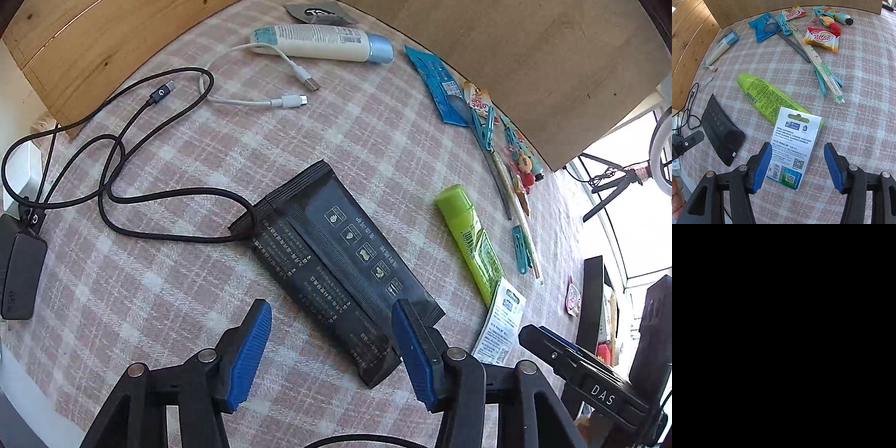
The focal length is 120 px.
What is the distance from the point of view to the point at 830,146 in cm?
9.8

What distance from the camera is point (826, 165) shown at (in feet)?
0.438

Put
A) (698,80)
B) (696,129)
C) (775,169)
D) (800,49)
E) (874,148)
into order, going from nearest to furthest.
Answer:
1. (874,148)
2. (775,169)
3. (800,49)
4. (696,129)
5. (698,80)

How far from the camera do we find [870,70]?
0.133m

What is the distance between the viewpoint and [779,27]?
0.682 ft

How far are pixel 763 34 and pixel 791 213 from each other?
0.345 m

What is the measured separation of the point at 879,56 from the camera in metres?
0.130

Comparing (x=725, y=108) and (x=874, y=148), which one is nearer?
(x=874, y=148)

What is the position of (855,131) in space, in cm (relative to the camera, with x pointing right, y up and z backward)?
(8.9, -2.5, -12.8)

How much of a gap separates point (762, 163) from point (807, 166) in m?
0.072

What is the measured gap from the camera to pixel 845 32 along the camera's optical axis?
159 millimetres

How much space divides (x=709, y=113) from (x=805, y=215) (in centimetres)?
26.0

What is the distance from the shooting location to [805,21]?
7.72 inches

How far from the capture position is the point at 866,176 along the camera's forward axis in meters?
0.059

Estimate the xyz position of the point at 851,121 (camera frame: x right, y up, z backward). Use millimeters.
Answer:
(84, -12, -133)

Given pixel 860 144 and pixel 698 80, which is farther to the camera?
pixel 698 80

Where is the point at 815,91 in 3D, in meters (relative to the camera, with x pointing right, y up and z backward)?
(0.043, 0.029, -0.159)

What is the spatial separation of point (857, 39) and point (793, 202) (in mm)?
286

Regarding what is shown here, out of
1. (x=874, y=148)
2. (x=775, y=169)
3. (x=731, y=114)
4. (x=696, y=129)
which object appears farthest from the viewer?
(x=696, y=129)

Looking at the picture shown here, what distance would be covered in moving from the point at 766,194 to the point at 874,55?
11.17 inches

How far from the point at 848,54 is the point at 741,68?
20.2 cm

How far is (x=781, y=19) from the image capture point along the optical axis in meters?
0.184
